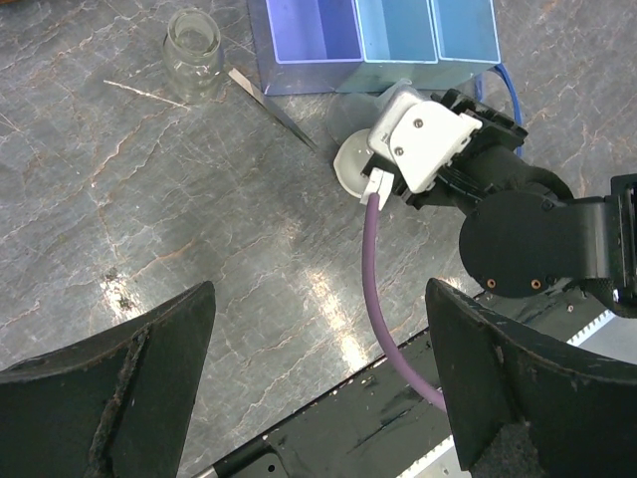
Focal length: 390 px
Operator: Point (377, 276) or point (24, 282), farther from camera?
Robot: point (377, 276)
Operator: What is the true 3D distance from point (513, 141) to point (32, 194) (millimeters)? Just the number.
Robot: 375
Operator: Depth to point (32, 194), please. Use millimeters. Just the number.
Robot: 299
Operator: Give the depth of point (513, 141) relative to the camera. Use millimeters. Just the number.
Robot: 300
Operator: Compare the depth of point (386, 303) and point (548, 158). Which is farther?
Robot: point (548, 158)
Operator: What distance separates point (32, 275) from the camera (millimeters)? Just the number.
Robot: 297
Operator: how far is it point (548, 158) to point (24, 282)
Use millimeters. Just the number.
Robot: 560
